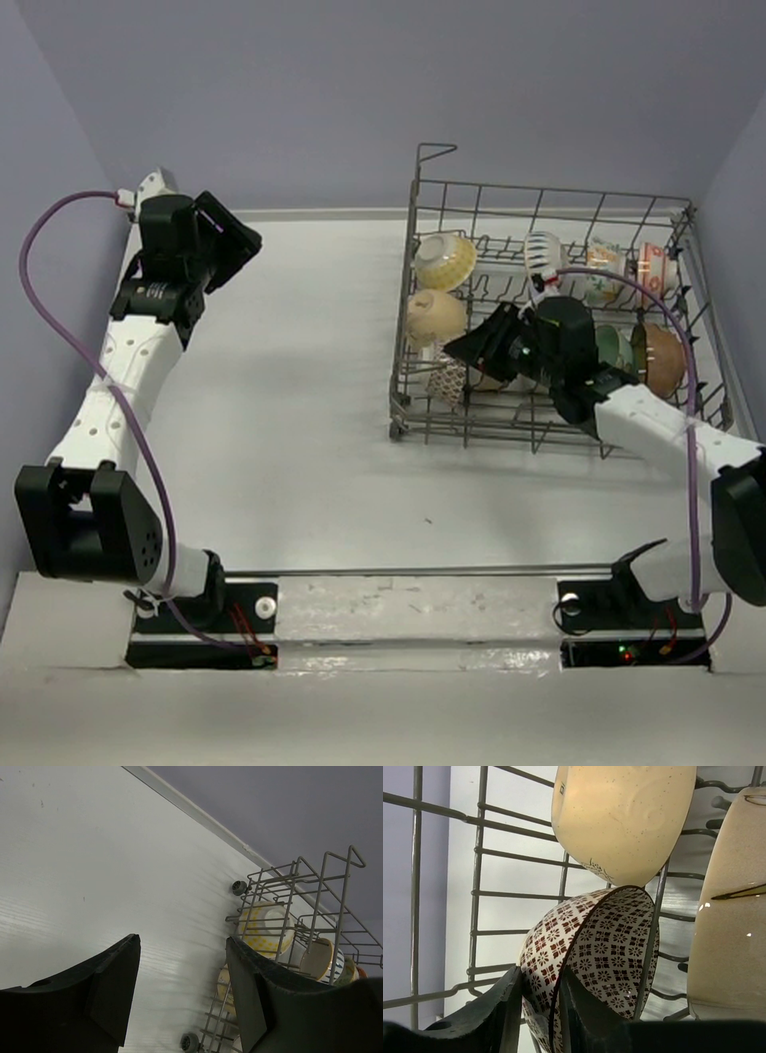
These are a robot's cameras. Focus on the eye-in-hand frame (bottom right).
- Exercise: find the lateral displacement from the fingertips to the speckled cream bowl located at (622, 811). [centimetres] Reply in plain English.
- Compared with the fingertips, the speckled cream bowl located at (622, 811) sits off to the side by 4.6 centimetres right.
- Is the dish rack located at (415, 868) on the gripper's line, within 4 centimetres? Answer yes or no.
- no
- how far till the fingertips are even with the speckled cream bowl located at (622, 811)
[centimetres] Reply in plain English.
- The forward distance from the fingertips along the gripper's axis to the speckled cream bowl located at (622, 811) is 7.5 centimetres.
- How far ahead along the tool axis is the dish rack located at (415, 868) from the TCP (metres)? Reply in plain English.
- Measured along the approach axis, the fingertips are short of the dish rack located at (415, 868) by 0.056 metres.
